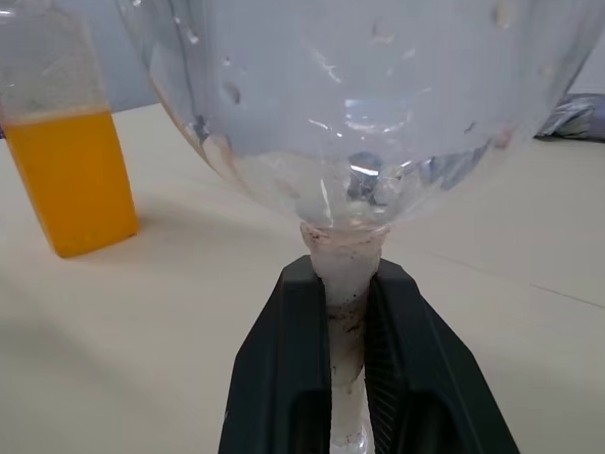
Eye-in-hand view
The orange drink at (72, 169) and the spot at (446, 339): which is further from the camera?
The orange drink at (72, 169).

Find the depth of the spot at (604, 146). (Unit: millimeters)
Around 392 millimeters.

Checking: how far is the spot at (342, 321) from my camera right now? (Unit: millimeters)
Around 79 millimeters.

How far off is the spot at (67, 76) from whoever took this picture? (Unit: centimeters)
Around 22.7 centimeters.

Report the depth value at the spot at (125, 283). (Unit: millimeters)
Around 221 millimeters.

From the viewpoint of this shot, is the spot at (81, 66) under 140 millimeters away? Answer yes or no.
No.

